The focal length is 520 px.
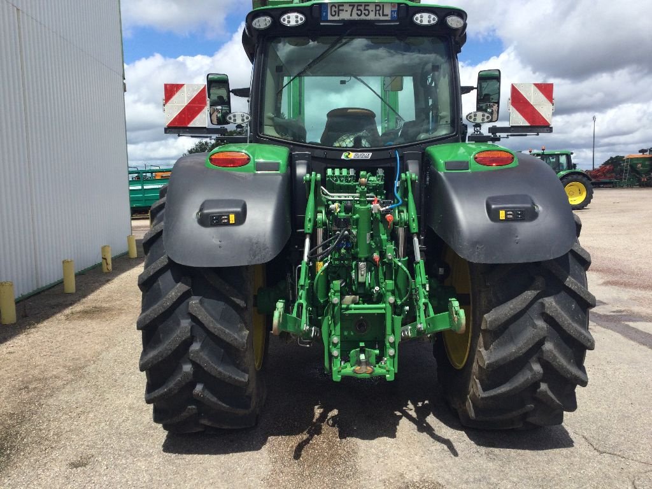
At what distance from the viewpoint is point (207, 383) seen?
2695 mm

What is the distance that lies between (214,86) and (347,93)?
1084mm

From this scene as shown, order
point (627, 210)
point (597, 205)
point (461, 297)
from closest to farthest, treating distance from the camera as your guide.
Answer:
point (461, 297) < point (627, 210) < point (597, 205)

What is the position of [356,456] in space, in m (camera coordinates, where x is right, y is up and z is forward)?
(0.16, -1.15, 2.81)

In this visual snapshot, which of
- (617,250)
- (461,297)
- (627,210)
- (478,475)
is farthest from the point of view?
(627,210)

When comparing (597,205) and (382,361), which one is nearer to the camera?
(382,361)

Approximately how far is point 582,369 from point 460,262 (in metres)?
0.93

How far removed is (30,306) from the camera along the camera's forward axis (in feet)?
22.2

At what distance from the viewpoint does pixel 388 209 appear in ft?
9.69

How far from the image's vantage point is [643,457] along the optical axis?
2771 mm

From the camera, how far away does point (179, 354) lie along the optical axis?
2.65 m

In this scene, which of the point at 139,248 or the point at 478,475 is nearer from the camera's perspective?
the point at 478,475

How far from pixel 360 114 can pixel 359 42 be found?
485mm

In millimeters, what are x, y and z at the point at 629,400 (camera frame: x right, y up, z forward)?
(2066, -1064, 3545)

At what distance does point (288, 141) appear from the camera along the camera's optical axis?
363 cm

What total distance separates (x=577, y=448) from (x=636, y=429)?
51 cm

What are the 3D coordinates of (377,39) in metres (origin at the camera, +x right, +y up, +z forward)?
(0.35, 1.40, 3.56)

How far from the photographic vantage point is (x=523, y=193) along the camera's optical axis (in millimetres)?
2740

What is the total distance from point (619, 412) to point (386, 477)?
1.77 metres

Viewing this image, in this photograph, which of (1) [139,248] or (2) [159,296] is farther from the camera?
(1) [139,248]

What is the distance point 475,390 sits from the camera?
2791 mm

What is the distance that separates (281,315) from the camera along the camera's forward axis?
263 cm

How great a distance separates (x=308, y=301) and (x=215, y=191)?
80 cm
